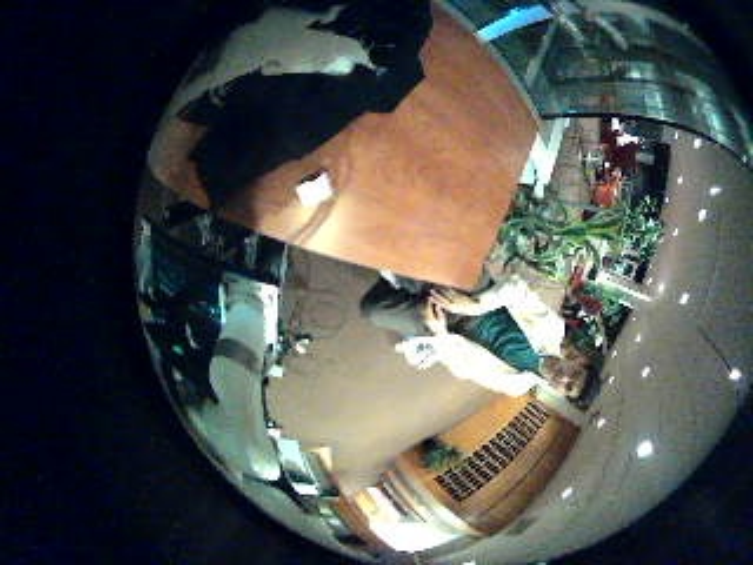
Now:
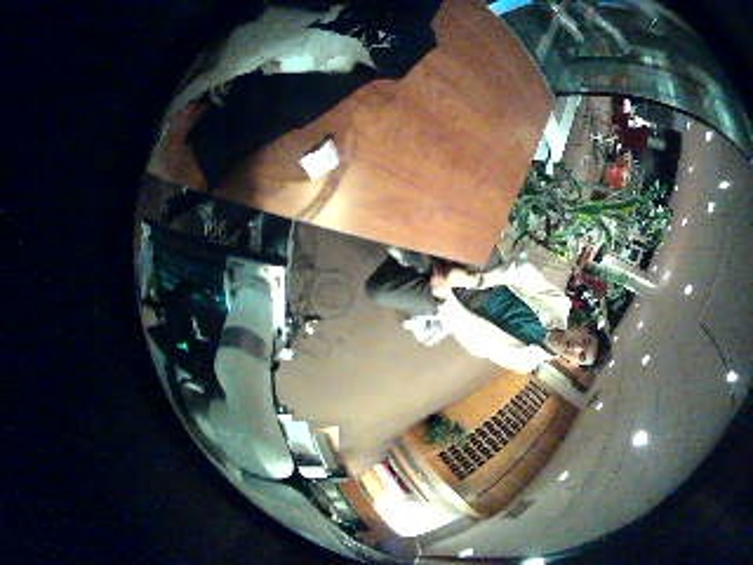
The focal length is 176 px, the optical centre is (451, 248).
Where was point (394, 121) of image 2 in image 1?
[383, 153]
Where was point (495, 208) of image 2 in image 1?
[480, 233]
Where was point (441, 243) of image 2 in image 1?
[428, 268]
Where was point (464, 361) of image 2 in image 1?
[458, 386]
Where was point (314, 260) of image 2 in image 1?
[307, 278]
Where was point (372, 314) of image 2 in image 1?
[364, 335]
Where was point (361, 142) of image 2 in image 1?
[352, 172]
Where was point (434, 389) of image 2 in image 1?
[428, 413]
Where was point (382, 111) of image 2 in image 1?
[372, 144]
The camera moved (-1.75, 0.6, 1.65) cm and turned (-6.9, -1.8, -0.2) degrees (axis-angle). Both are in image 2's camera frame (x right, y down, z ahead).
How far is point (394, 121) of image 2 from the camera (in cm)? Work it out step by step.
Match in image 1: (383, 153)
Lens distortion: too large to triangulate
Depth ≈ 23.1 cm
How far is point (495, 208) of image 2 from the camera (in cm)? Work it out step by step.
Match in image 1: (480, 233)
Lens distortion: small
Without the rotation = (480, 233) rotated by (6.9, 1.8, 0.2) degrees = (486, 211)
Disparity in x = 486 - 495 = -9 px, too small to triangulate
Depth ≈ 44.5 cm
